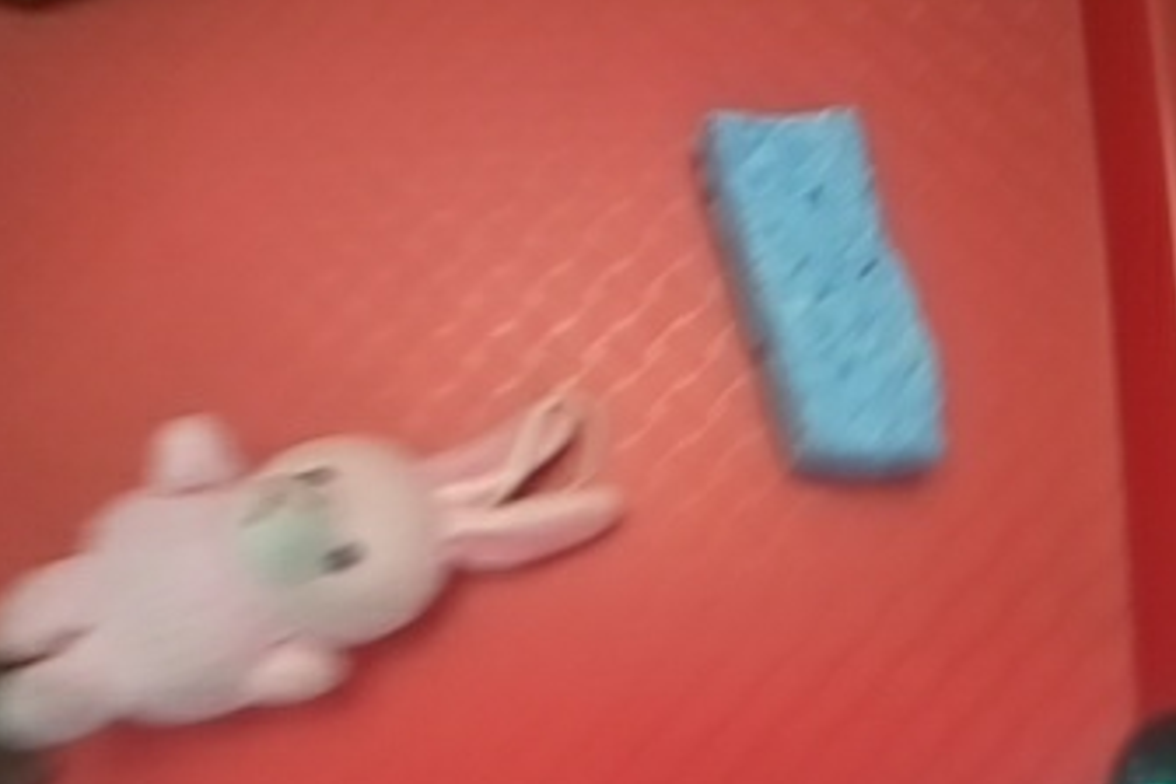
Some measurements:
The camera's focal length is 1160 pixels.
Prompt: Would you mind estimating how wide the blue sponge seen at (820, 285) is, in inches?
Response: 1.2

